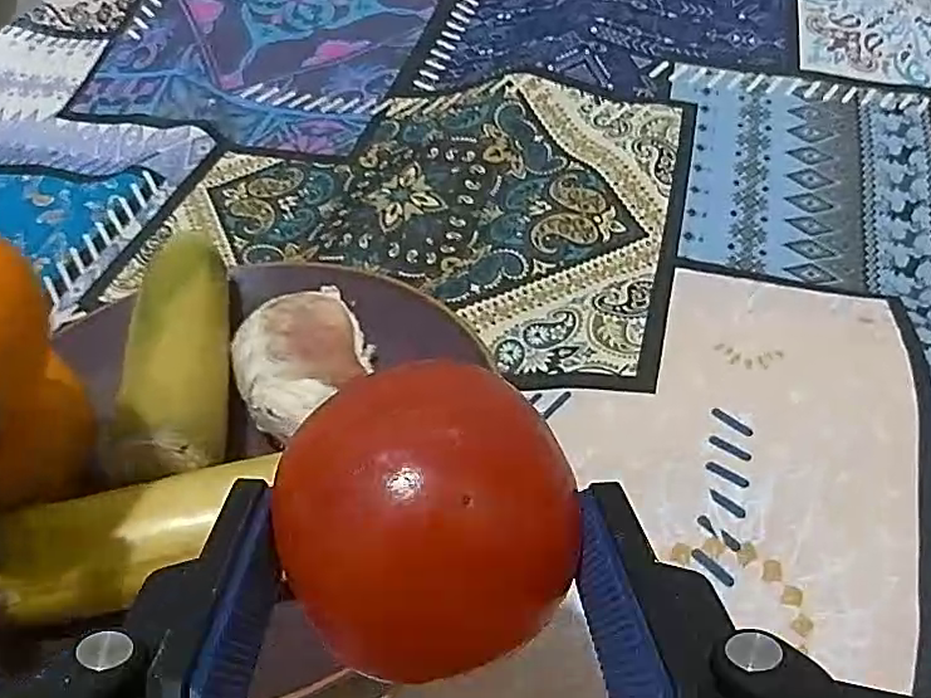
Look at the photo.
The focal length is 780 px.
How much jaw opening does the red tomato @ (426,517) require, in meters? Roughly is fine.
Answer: 0.05 m
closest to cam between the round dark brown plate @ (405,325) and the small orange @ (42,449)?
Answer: the small orange
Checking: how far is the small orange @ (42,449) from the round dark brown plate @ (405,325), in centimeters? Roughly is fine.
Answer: 13 cm
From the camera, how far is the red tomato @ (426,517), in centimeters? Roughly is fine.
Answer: 10 cm
